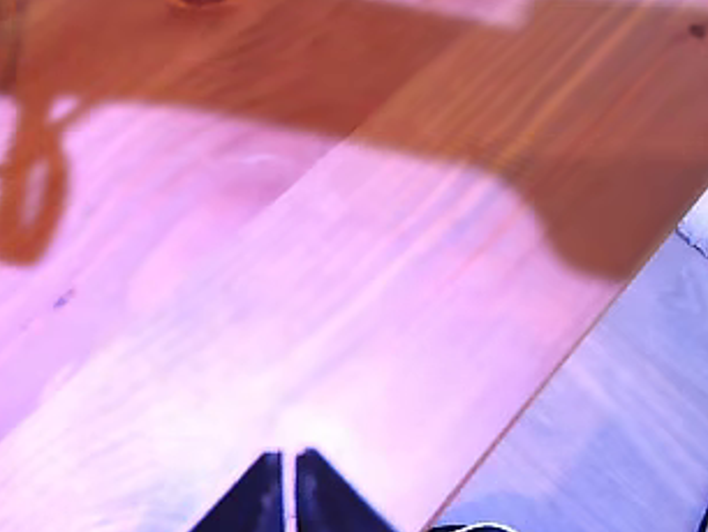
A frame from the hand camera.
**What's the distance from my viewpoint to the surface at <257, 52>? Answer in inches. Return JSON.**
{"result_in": 12.1}

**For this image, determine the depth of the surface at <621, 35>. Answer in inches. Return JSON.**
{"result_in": 13.8}

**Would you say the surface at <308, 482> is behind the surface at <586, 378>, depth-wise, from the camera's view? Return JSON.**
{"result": false}

